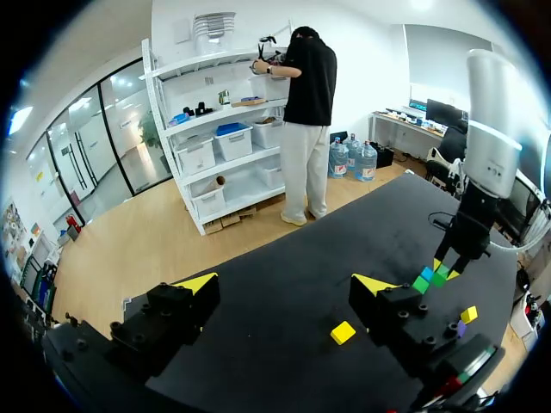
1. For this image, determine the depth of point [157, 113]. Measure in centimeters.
85.5
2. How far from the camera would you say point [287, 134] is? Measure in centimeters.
104.7
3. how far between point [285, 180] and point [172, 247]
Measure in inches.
46.0
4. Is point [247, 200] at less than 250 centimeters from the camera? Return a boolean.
true
